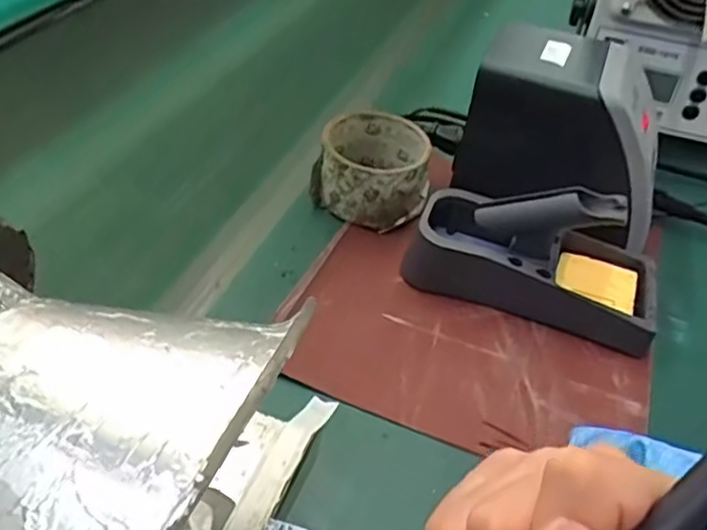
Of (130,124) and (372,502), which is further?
(130,124)

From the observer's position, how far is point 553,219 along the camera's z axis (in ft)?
1.462

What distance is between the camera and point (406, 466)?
0.374 meters

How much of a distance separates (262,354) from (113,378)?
44mm

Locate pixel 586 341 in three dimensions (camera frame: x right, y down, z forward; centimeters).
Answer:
(15.6, 5.1, 45.7)

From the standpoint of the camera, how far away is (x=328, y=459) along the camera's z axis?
366 mm

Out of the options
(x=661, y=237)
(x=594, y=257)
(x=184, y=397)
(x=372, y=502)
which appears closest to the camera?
(x=184, y=397)

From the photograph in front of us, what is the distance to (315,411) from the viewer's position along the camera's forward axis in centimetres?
39.2

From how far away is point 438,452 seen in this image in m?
0.381

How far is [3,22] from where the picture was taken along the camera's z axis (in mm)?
789

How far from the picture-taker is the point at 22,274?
0.309 m

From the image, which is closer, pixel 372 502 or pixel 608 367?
pixel 372 502

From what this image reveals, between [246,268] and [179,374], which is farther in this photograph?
[246,268]

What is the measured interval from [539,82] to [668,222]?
0.184m

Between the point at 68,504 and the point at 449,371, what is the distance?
11.40 inches

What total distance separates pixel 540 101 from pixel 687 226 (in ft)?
0.594

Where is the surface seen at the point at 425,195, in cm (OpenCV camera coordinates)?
(5.7, -5.5, 54.1)

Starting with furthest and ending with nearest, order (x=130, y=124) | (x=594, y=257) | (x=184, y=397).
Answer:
(x=130, y=124)
(x=594, y=257)
(x=184, y=397)

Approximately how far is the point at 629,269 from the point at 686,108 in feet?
0.785

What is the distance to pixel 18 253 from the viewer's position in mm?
307

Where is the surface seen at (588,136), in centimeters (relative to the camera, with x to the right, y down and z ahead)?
(17.5, -9.6, 50.8)

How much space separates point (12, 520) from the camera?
17.2cm

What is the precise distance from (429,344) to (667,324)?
6.96 inches
